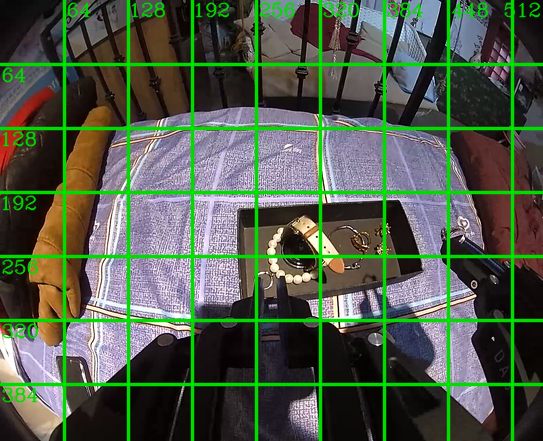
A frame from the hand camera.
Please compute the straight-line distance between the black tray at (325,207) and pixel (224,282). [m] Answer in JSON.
{"value_m": 0.136}
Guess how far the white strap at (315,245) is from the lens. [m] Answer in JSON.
{"value_m": 0.180}
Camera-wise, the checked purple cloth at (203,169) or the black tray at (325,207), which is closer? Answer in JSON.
{"value": "black tray"}
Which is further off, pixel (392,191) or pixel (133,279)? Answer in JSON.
{"value": "pixel (392,191)"}
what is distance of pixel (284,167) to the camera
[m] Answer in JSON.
{"value_m": 0.284}
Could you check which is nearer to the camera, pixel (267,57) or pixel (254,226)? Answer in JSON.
{"value": "pixel (254,226)"}
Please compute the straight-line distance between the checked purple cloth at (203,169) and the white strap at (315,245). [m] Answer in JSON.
{"value_m": 0.198}
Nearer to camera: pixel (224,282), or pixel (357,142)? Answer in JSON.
{"value": "pixel (224,282)"}
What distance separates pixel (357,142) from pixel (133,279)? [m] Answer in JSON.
{"value_m": 0.397}
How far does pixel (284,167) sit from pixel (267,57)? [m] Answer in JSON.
{"value_m": 0.990}
